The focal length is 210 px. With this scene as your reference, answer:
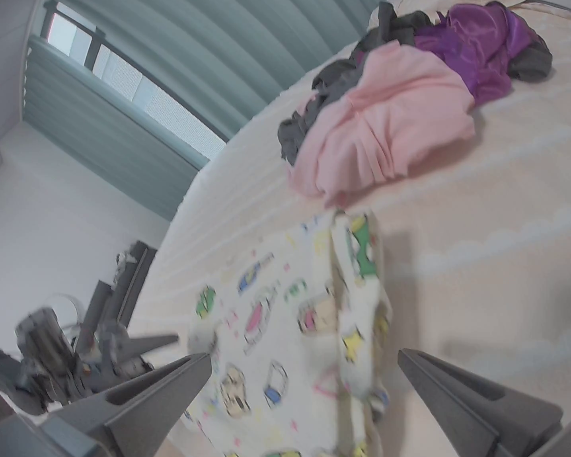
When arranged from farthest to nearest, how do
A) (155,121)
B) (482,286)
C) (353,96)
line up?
(155,121) > (353,96) > (482,286)

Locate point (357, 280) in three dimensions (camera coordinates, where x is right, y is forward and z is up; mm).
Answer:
(44, 118, -31)

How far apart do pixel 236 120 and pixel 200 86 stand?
389 mm

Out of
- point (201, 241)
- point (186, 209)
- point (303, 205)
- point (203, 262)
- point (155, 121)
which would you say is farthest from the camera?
point (155, 121)

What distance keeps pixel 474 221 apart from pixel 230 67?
1.662 meters

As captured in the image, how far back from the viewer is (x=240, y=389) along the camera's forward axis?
0.142 metres

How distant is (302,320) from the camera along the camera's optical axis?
0.423 feet

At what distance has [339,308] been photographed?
0.119m

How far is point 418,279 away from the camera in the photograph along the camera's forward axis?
13.1 cm

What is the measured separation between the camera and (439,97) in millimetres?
140

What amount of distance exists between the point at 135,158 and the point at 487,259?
2.588 m

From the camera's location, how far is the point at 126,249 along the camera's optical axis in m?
2.388

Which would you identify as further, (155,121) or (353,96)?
(155,121)

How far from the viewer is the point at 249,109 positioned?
1.486m

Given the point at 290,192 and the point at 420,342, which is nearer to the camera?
the point at 420,342

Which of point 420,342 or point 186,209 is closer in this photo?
point 420,342

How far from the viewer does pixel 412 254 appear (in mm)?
145

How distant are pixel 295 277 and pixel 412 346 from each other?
3.89 inches

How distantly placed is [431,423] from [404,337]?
0.060 meters

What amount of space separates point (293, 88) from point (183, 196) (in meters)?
1.842

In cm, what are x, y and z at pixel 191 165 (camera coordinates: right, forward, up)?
(-92.5, 192.9, 62.8)

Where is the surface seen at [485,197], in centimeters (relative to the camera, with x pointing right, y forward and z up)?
(15.7, 12.1, 3.0)

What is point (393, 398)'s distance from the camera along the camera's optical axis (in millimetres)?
96
